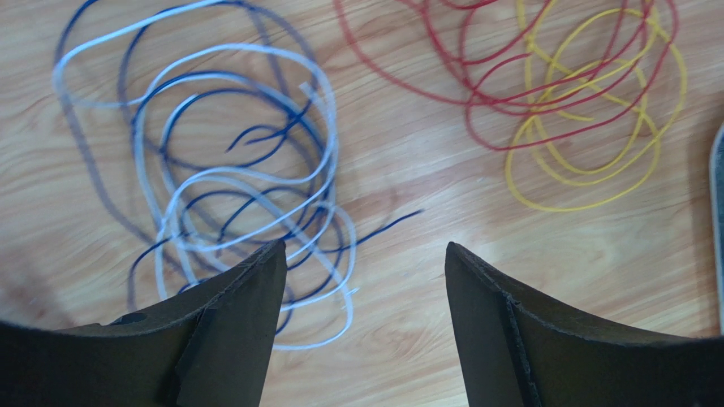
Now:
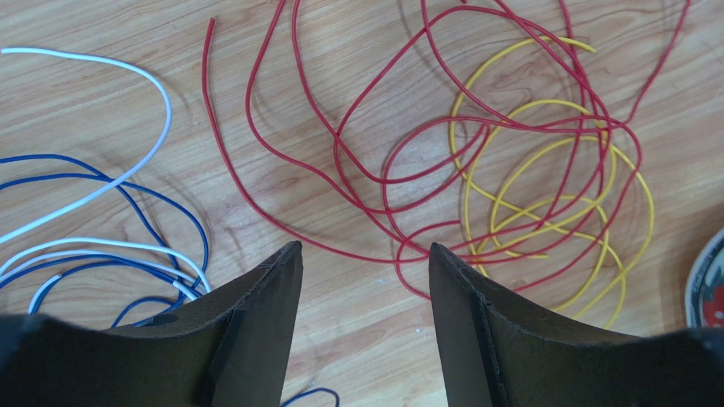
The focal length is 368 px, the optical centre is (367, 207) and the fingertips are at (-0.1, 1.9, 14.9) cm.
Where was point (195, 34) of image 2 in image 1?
out of view
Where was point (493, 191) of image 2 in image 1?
[550, 54]
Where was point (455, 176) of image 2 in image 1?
[520, 37]
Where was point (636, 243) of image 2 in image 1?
[667, 116]
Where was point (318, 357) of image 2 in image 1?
[394, 197]
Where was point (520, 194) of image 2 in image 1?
[572, 60]
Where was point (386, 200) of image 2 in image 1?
[464, 52]
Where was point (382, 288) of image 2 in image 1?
[453, 135]
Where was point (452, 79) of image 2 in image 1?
out of view
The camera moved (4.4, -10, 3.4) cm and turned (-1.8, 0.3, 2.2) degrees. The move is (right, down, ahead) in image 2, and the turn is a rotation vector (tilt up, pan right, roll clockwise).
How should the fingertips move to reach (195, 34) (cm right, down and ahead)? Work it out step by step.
Same point in image 1: out of view, so can't triangulate
Estimated depth ≈ 15.8 cm
Right of the camera = (x - centre x) × depth / focal length = (195 - 367) × 15.8 / 368 = -7.4 cm
Down from the camera = (y - centre y) × depth / focal length = (34 - 207) × 15.8 / 368 = -7.4 cm
From the fingertips = (right, down, depth) - fingertips = (-7.4, -7.4, 15.8) - (-0.1, 1.9, 14.9) = (-7.3, -9.3, 0.9) cm
Would closing now pinch that exact spot? no
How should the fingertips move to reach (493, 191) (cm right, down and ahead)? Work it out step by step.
Same point in image 1: (550, 54)
Lens distortion: small
Corrected for the turn = (550, 54) rotated by (1.8, -0.3, -2.2) degrees = (544, 34)
Parallax in y = 34 - 191 = -157 px
Pixels from centre = 34 - 207 = -173 px
Depth = (focal length × move down - pixels from centre × move ahead) / parallax = (368 × (-10) - (-173) × 3.4) / (-157) = (-3680 - (-588.2)) / (-157) = -3091.8 / (-157) = 19.7 cm
Right of the camera = (x - centre x) × depth / focal length = (493 - 367) × 19.7 / 368 = 6.7 cm
Down from the camera = (y - centre y) × depth / focal length = (191 - 207) × 19.7 / 368 = -0.9 cm
From the fingertips = (right, down, depth) - fingertips = (6.7, -0.9, 19.7) - (-0.1, 1.9, 14.9) = (6.8, -2.8, 4.8) cm
Would closing now pinch that exact spot? no
